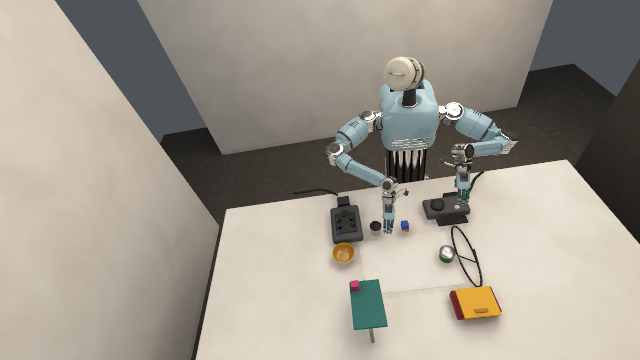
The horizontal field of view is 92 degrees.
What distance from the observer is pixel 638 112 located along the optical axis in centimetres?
157.2

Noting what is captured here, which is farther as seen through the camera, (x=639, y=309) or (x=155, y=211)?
(x=155, y=211)

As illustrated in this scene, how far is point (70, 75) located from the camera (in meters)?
1.472

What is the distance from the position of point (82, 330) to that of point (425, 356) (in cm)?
144.7

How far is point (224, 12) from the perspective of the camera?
243.4cm

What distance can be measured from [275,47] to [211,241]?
174.5 centimetres

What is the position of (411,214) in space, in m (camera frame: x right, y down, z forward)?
(0.491, 0.185, 1.660)

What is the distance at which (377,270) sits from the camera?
1477mm

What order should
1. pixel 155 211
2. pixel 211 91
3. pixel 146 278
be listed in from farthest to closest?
pixel 211 91 > pixel 155 211 > pixel 146 278

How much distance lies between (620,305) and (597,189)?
976mm

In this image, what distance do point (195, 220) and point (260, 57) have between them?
149.1cm

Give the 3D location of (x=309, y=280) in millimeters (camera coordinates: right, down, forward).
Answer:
(-51, 490, 1508)

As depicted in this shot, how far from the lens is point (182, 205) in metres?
2.266

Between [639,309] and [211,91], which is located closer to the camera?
[639,309]

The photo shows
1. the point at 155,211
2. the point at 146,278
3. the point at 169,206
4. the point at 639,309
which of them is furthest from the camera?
the point at 169,206

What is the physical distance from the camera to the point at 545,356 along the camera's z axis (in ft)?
3.763

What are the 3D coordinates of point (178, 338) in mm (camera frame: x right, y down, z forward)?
(-909, 1018, 1986)

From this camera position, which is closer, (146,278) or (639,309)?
(639,309)

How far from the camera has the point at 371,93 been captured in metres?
3.022

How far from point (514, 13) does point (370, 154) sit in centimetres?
165.6

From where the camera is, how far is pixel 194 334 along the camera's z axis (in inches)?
85.46

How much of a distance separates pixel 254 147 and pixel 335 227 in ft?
6.856

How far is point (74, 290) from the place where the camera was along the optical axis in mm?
1329
